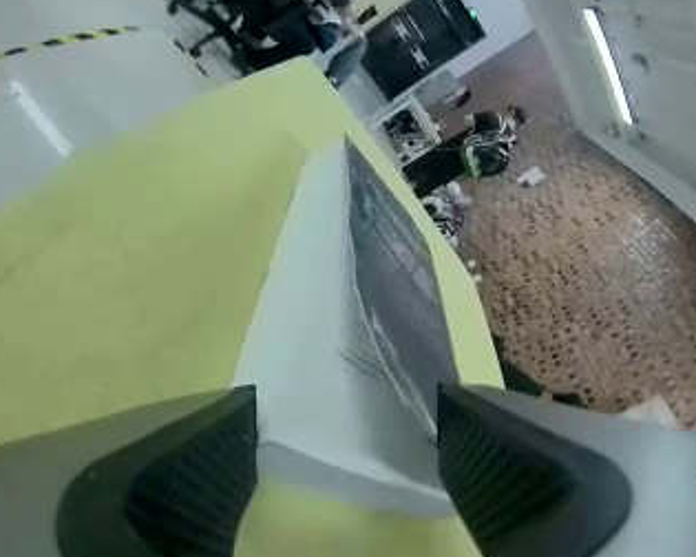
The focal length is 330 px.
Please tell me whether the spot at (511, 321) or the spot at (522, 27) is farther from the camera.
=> The spot at (522, 27).
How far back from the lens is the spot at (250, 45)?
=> 1.74 meters.
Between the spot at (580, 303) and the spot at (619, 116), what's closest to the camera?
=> The spot at (580, 303).
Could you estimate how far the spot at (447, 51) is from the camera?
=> 7.00 meters.
